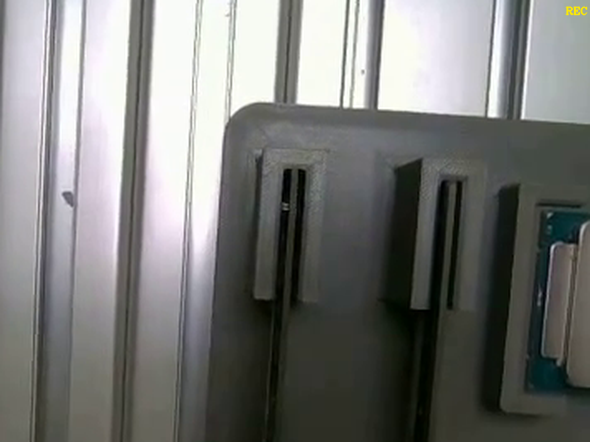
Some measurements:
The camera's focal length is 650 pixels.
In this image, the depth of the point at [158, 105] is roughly 179 mm.
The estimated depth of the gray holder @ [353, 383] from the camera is 173 mm.
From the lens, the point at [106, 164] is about 176 mm away.
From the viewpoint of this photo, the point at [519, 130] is 182 mm away.
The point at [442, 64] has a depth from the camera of 187 mm.
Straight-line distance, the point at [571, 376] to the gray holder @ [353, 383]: 53 mm.
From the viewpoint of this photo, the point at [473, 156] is 180 mm away.
